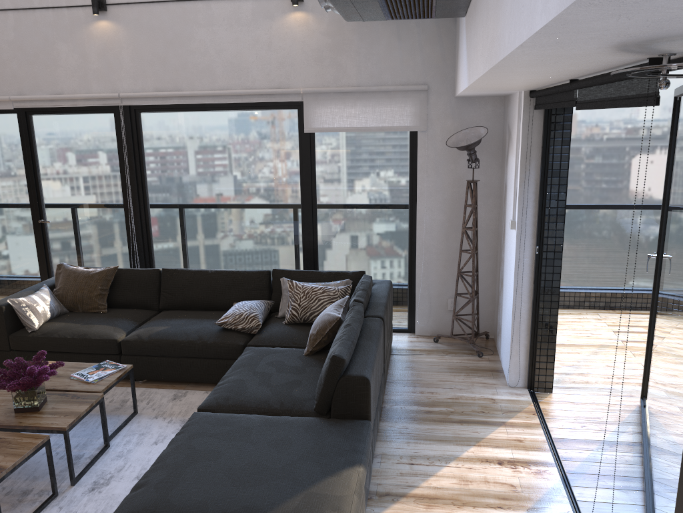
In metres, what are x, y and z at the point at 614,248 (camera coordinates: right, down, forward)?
(2.76, -0.17, 5.98)

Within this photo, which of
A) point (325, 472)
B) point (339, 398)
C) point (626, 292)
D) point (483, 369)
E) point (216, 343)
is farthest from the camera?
point (626, 292)

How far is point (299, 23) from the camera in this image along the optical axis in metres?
4.82

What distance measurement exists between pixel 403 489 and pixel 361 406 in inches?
19.0

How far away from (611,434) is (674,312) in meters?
1.35

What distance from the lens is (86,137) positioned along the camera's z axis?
5.40 m

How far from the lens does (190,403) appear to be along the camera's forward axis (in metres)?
4.10

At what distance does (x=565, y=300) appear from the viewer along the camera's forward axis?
239 inches

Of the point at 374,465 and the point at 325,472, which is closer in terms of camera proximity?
the point at 325,472

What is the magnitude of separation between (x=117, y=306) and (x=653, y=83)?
14.6ft

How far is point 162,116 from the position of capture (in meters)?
5.26

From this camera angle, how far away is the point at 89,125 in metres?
5.37

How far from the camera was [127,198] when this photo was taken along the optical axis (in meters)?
5.45

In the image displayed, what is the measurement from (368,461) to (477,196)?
109 inches

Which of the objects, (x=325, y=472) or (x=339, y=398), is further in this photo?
(x=339, y=398)

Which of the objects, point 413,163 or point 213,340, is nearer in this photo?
point 213,340

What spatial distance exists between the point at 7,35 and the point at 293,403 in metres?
4.30

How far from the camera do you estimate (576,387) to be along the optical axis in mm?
4325

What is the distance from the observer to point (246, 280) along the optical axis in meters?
4.90

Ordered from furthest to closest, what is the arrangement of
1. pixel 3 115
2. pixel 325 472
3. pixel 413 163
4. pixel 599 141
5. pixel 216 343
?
pixel 599 141, pixel 3 115, pixel 413 163, pixel 216 343, pixel 325 472

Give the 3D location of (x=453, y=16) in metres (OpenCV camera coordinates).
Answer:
(0.65, -1.44, 3.41)

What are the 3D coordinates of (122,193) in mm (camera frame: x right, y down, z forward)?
(-2024, -666, 5462)

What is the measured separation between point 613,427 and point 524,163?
1784 millimetres
